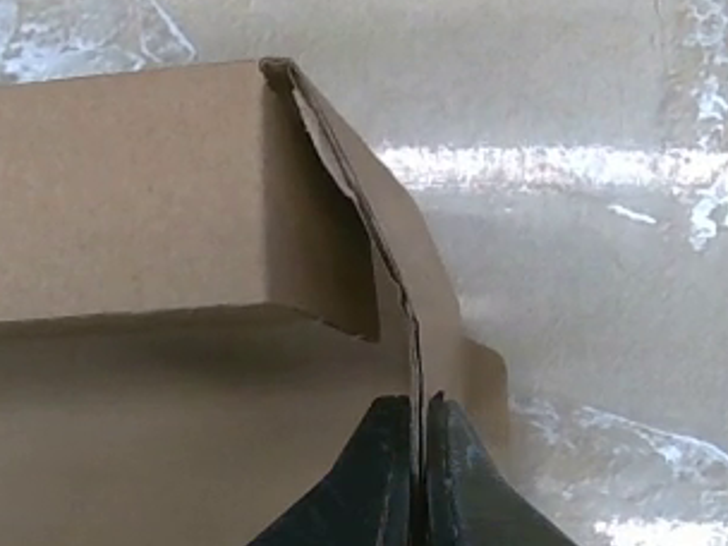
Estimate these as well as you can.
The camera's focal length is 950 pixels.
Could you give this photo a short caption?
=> Gripper pinching a cardboard flap
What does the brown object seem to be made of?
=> Cardboard
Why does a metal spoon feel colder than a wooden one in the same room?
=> Metal conducts heat away from your hand faster than wood does.
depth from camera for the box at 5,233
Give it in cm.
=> 11.3 cm
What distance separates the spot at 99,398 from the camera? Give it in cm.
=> 24.9 cm
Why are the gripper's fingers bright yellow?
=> They aren't yellow; they're dark, nearly black.
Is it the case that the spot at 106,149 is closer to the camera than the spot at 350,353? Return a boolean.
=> True
